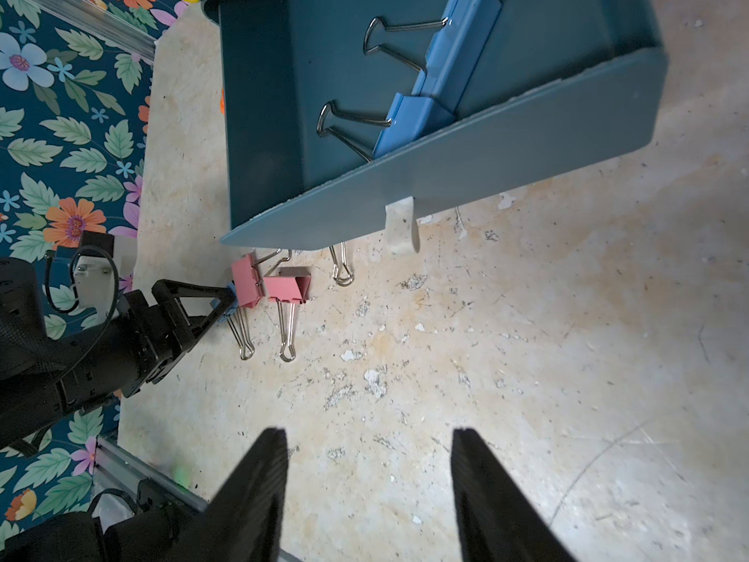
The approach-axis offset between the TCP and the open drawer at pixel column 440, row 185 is 8 cm.
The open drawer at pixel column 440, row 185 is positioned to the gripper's right.
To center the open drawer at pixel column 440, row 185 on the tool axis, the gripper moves 3 cm to the right and 5 cm up.
